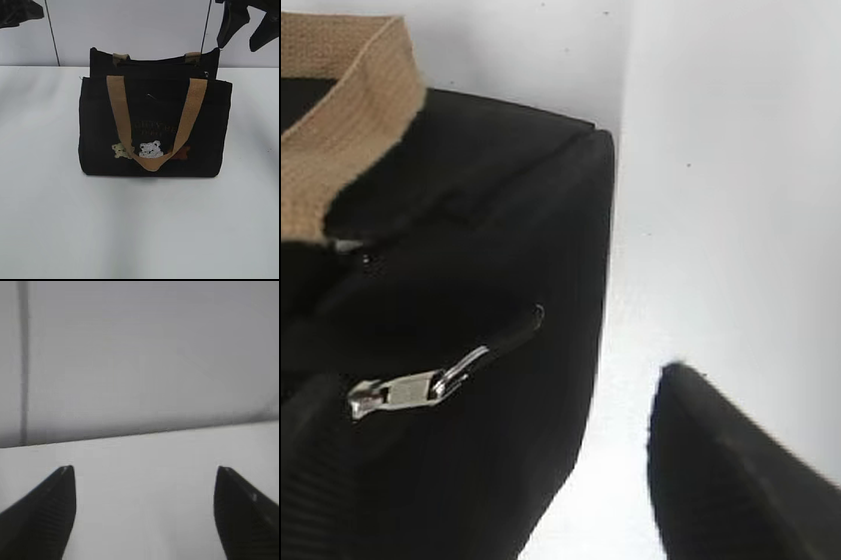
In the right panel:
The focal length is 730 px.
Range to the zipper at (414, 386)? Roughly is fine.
It's 18cm away.
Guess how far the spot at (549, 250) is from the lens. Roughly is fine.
I'd estimate 25cm.
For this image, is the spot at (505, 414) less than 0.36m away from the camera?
yes
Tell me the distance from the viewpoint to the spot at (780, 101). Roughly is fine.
Maybe 31cm.
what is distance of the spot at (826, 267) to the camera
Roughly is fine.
Somewhere near 32cm.
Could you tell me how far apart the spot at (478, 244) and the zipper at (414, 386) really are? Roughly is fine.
4cm
